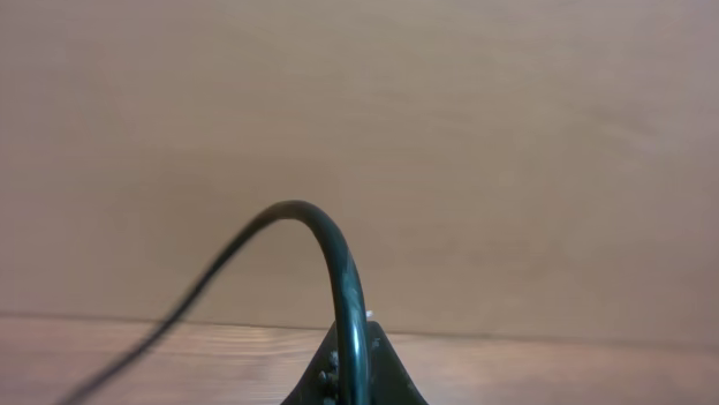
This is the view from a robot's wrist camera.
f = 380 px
Query: Guess how far the spot at pixel (415,170) is from the lens. (Unit: inches) Leave out the unit.
Result: 15.4
Query: How far off is the spot at pixel (31,230) from whoever took this picture (inches)? Leave out the unit.
Result: 16.8
Query: Could you work out the distance between the spot at pixel (250,312) and the spot at pixel (415,170) (inches)? Leave out the unit.
Result: 13.4
Query: If you measured from the camera, how much farther would the spot at pixel (539,381) be than the spot at pixel (21,189) (inches)? Leave out the unit.
Result: 8.9
Query: So how far away from us is the spot at pixel (250,312) in this picture (inches)? Leave out the unit.
Result: 22.0
Query: Distance of the spot at pixel (67,381) relative to the spot at pixel (444,246) (inches)? Leave out the unit.
Result: 20.4
Query: The spot at pixel (21,189) and the spot at pixel (539,381): distance (inches)? Leave out the unit.
Result: 29.7
